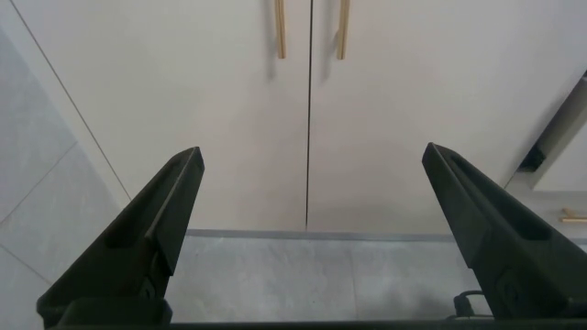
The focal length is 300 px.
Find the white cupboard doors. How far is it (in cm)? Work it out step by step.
Pixel: (413, 110)
Endpoints: (311, 116), (551, 116)
Size in the image = 551 - 311 = 240 px
Actual size ≈ 37.8 cm
Distance = focal length × actual size / size in the image = 300 × 37.8 / 240 = 47.2 cm
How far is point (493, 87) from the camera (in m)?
0.432
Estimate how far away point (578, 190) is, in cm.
57.7
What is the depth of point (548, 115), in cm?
46.5
